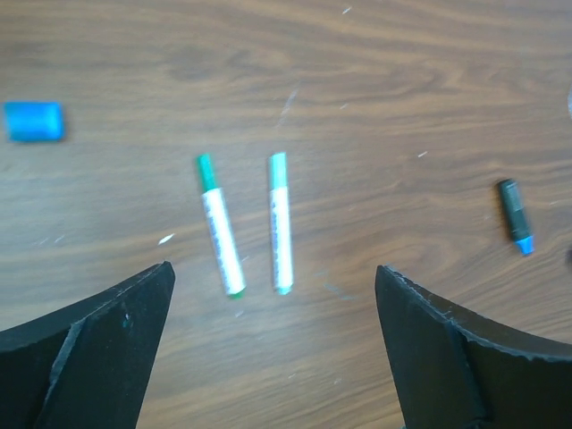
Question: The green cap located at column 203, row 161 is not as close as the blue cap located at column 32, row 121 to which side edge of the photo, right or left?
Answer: left

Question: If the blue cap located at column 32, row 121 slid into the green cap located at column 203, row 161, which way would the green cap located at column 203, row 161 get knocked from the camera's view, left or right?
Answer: right

